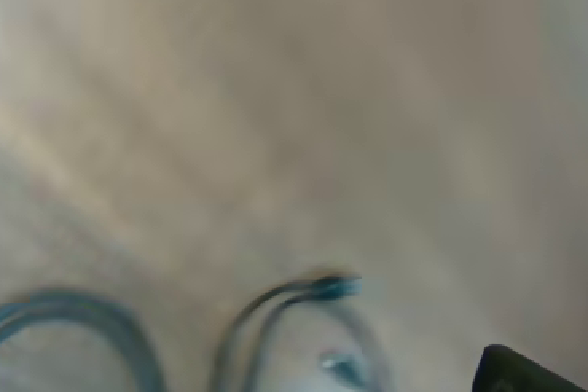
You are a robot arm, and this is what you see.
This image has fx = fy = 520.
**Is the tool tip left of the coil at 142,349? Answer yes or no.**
No

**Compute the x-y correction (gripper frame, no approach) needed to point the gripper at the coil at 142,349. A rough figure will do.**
Go 4 centimeters left and 11 centimeters down.

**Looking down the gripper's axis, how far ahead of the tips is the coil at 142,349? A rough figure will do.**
Around 11 centimeters forward.

